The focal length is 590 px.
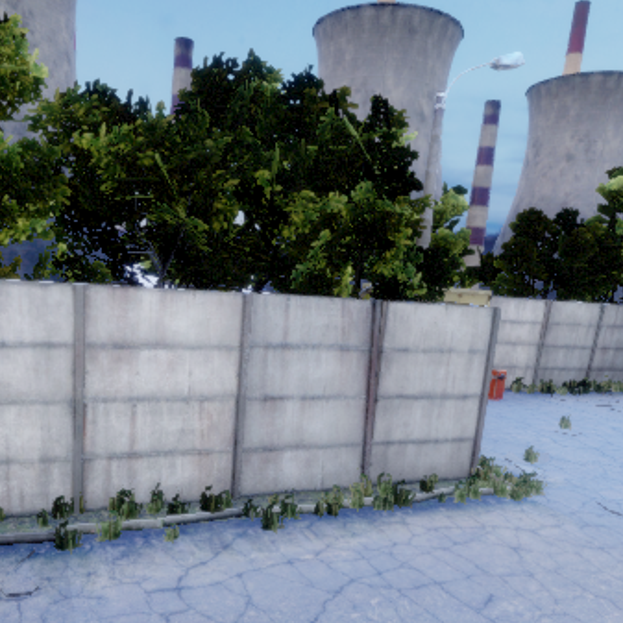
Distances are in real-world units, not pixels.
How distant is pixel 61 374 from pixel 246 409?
10.7 feet

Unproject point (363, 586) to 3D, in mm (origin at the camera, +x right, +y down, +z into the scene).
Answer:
(710, 3827, 7787)

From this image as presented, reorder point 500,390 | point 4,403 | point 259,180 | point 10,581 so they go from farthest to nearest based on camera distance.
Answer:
point 500,390, point 259,180, point 4,403, point 10,581

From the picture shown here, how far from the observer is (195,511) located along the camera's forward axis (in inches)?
383

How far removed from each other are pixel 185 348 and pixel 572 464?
34.0 feet

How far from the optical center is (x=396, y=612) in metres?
7.23

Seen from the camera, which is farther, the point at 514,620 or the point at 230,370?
the point at 230,370

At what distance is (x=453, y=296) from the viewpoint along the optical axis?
2302cm

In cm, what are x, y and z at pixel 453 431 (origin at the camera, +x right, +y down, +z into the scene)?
(299, 262, 1255)

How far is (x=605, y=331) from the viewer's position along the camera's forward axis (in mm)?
26658

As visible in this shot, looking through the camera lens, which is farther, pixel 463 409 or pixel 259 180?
pixel 259 180

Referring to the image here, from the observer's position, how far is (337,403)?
447 inches

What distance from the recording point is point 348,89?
56.4 ft

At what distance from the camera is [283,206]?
1374cm

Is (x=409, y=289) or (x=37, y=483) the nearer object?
(x=37, y=483)

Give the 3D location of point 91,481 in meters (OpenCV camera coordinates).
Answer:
(-3.65, 2.84, 9.27)

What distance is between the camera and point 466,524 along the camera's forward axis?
407 inches

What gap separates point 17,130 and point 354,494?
76948 millimetres

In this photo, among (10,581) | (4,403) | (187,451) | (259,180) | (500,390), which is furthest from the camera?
(500,390)

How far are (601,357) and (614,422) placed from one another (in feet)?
23.9

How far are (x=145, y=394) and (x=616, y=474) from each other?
11.4m

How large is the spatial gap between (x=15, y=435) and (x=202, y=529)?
3265mm

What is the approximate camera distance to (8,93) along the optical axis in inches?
383
